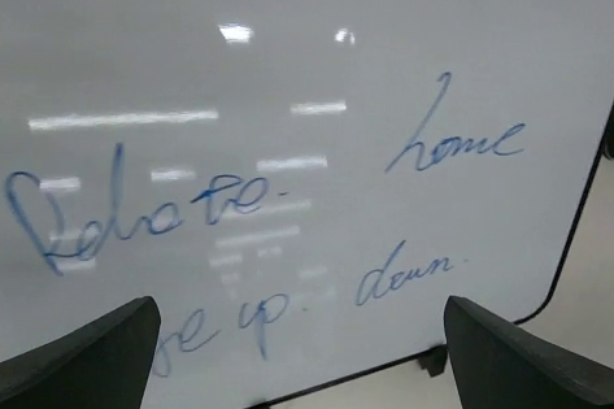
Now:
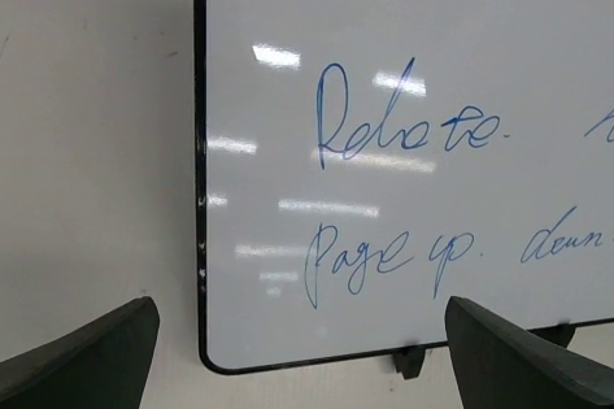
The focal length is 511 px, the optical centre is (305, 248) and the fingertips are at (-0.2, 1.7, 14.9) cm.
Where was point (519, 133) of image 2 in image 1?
[299, 187]
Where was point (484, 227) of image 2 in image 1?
[297, 285]
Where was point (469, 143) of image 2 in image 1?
[237, 211]
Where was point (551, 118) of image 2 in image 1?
[333, 164]
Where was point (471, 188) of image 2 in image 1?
[262, 253]
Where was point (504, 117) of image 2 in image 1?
[271, 176]
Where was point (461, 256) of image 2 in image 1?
[280, 316]
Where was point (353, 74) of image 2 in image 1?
[48, 177]
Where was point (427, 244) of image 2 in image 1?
[232, 315]
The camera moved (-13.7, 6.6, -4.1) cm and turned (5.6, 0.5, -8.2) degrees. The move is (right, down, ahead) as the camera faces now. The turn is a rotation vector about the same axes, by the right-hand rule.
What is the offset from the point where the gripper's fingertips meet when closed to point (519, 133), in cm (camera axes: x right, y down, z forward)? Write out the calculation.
Match in image 1: (299, 187)
Lens distortion: small
Corrected for the turn = (299, 187) rotated by (-5.6, -0.5, 8.2) degrees = (300, 237)
Shift in x = 300 - 519 = -219 px
Pixels from centre = 300 - 305 = -5 px
Depth = (focal length * move right - pixels from centre * move ahead) / shift = (511 * (-13.7) - (-5) * (-4.1)) / (-219) = (-7000.7 - 20.5) / (-219) = -7021.2 / (-219) = 32.1 cm
Right of the camera ≈ 13.6 cm
Down from the camera ≈ -7.3 cm
Offset = (right, down, depth) - fingertips = (13.6, -7.3, 32.1) - (-0.2, 1.7, 14.9) = (13.8, -9.0, 17.2) cm
Between the fingers? no
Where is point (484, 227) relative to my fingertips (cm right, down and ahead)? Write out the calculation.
Match in image 1: (297, 285)
Lens distortion: small
Corrected for the turn = (297, 285) rotated by (-5.6, -0.5, 8.2) degrees = (284, 334)
Shift in x = 284 - 484 = -200 px
Pixels from centre = 284 - 305 = -21 px
Depth = (focal length * move right - pixels from centre * move ahead) / shift = (511 * (-13.7) - (-21) * (-4.1)) / (-200) = (-7000.7 - 86.1) / (-200) = -7086.8 / (-200) = 35.4 cm
Right of the camera = (x - centre x) * depth / focal length = (484 - 305) * 35.4 / 511 = 12.4 cm
Down from the camera = (y - centre y) * depth / focal length = (227 - 248) * 35.4 / 511 = -1.5 cm
Offset = (right, down, depth) - fingertips = (12.4, -1.5, 35.4) - (-0.2, 1.7, 14.9) = (12.6, -3.2, 20.5) cm
Between the fingers? no
